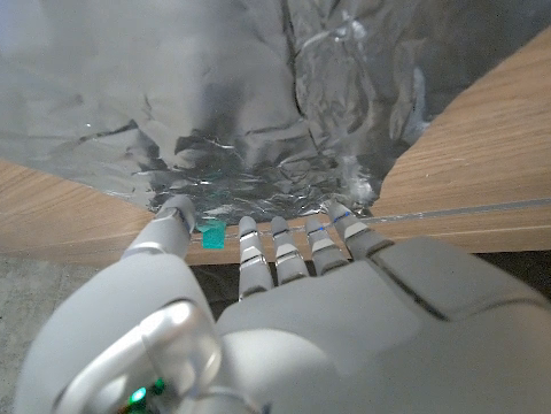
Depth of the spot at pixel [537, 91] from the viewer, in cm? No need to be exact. 12
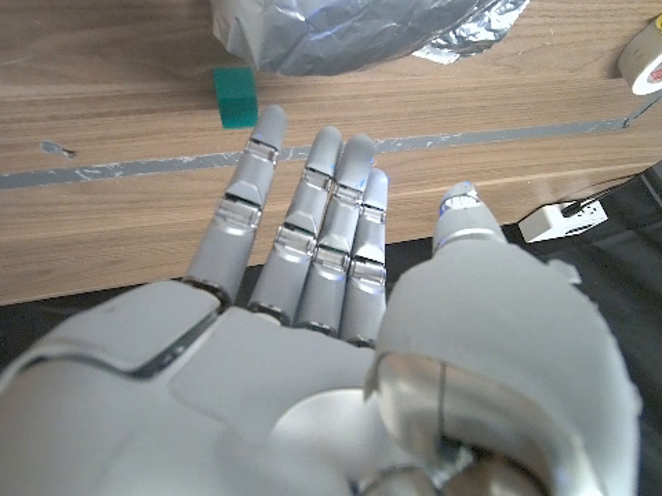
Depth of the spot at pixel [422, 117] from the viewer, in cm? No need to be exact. 30
